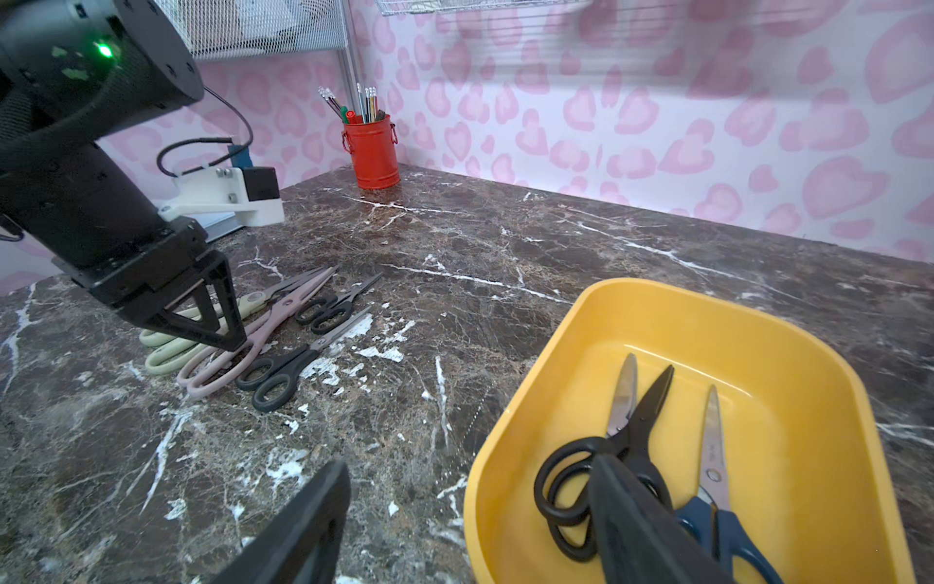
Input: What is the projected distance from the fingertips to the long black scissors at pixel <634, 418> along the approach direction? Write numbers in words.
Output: Eleven centimetres.
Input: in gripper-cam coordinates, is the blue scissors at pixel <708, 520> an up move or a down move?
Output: Down.
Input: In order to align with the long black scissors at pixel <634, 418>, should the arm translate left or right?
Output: Right.
